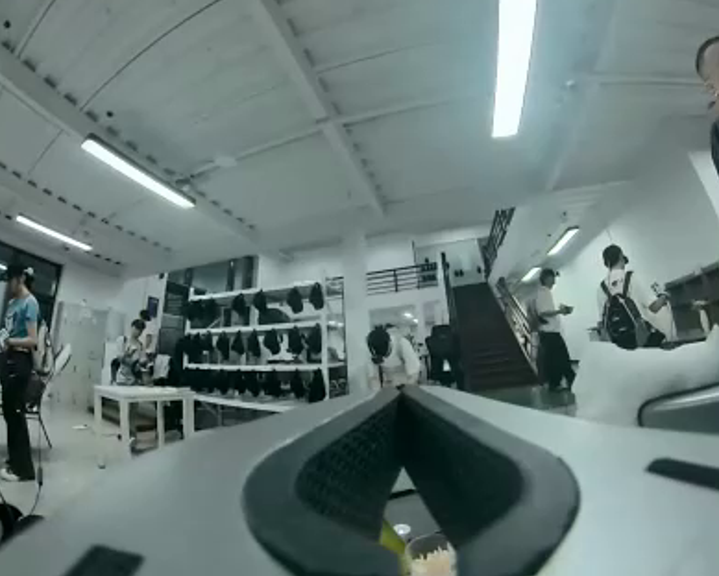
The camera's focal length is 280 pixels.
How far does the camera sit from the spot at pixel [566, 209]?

349 centimetres

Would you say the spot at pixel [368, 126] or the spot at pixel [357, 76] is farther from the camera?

The spot at pixel [368, 126]

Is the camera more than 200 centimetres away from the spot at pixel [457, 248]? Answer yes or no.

Yes

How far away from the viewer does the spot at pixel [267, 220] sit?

359 centimetres

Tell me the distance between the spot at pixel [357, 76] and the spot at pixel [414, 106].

49 centimetres

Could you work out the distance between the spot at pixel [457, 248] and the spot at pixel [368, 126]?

449 centimetres

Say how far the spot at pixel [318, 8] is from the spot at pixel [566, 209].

423 centimetres

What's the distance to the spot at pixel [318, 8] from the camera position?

109 centimetres

